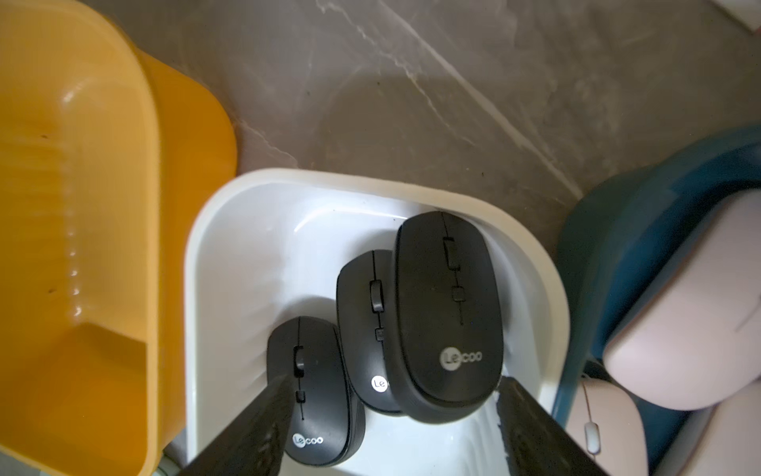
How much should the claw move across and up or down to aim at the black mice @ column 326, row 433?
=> left 1.4 inches, down 3.4 inches
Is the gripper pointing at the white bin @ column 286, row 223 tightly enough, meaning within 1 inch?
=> no
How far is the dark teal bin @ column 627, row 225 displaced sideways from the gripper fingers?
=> right 3.1 inches
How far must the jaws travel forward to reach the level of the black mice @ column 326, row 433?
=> 1.3 inches
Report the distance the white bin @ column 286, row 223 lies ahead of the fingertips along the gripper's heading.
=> 3.5 inches
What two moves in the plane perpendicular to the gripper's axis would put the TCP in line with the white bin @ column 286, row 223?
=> left 2.4 inches, up 0.8 inches
